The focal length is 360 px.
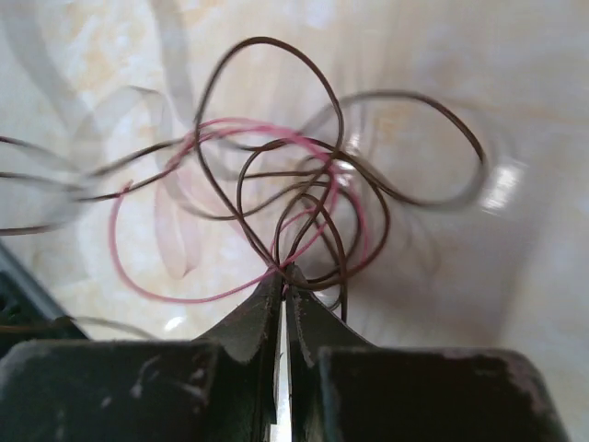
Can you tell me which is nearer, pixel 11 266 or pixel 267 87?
pixel 267 87

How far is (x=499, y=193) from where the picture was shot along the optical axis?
107 millimetres

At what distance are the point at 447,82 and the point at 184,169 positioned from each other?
139mm

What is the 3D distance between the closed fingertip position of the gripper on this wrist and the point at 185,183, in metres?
0.086

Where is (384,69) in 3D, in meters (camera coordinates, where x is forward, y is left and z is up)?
(0.125, -0.031, 0.054)

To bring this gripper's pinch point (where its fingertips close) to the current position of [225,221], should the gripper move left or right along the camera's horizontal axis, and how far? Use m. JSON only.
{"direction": "left", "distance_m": 0.031}

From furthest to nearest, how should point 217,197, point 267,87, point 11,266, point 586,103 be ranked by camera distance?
point 11,266 > point 217,197 > point 267,87 > point 586,103

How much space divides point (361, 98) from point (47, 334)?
0.362 metres

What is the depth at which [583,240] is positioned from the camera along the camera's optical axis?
9.6cm

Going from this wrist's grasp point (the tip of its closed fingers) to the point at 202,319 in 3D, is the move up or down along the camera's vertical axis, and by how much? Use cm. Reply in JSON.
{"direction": "down", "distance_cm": 3.3}

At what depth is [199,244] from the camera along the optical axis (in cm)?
19.6

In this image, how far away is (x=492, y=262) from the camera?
11.0 centimetres

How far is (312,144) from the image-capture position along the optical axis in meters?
0.146

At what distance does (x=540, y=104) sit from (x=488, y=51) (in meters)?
0.022

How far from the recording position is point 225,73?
0.172 metres

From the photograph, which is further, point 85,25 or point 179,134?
point 85,25

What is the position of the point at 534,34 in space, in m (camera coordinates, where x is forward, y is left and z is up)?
(0.098, -0.066, 0.052)

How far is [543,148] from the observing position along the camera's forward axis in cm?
10.0

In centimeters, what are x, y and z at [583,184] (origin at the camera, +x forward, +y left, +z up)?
(9.5, -7.7, 1.1)

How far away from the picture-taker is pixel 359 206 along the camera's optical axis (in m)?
0.136

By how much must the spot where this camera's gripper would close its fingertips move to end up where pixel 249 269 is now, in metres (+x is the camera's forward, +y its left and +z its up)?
(0.025, 0.018, -0.002)

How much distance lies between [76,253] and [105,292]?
52mm

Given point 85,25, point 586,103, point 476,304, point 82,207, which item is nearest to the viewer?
point 586,103

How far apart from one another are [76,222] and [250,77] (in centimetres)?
21.2

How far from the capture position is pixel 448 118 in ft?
0.373

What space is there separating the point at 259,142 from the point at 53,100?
0.236m

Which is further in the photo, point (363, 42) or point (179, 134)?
point (179, 134)
